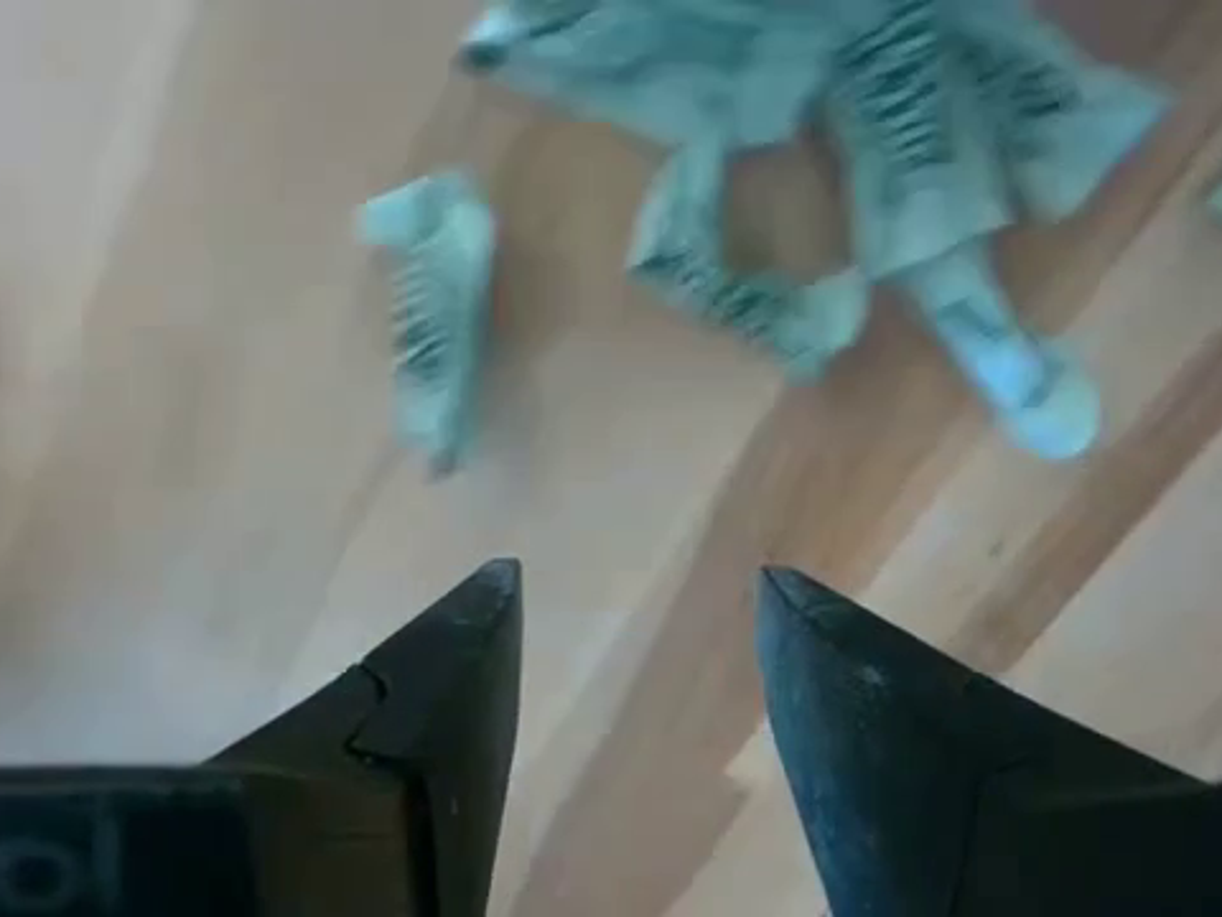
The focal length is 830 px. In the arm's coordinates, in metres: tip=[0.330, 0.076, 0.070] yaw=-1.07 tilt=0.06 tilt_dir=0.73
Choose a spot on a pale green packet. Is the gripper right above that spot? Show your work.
Pale green packet: at (426, 220)
Going straight down, the gripper lands at: (628, 456)
Gap right in the image ~ -0.039 m
Gap up in the image ~ 0.050 m
Image right, in the arm's axes = (cos(yaw), sin(yaw)) = (cos(-1.07), sin(-1.07)) = (0.480, -0.877)
Image up, in the arm's axes = (-sin(yaw), cos(yaw)) = (0.877, 0.480)
Move = gap right * image right + gap up * image up = -0.039 * (0.480, -0.877) + 0.050 * (0.877, 0.480) = (0.025, 0.058) m
Goal = tip + move = (0.330, 0.076) + (0.025, 0.058) = (0.355, 0.134) m
Distance to move = sqrt(0.025**2 + 0.058**2) = 0.063 m
Lined up (within 0.02 m)? 0.063 >= 0.02, so no
